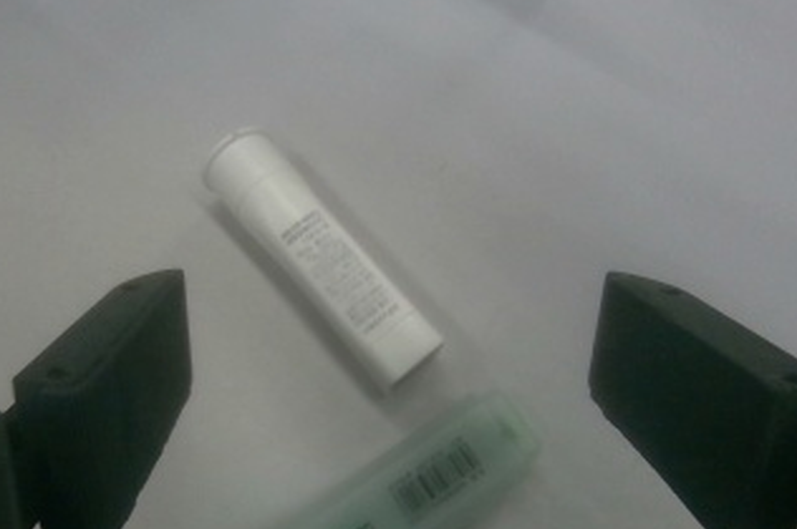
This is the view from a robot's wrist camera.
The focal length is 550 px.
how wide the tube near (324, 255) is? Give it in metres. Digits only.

0.020

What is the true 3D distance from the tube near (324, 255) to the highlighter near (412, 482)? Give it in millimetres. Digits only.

63

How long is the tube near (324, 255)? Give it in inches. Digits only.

3.4

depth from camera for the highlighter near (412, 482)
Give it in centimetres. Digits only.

13.5

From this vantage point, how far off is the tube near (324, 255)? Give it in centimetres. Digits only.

15.4

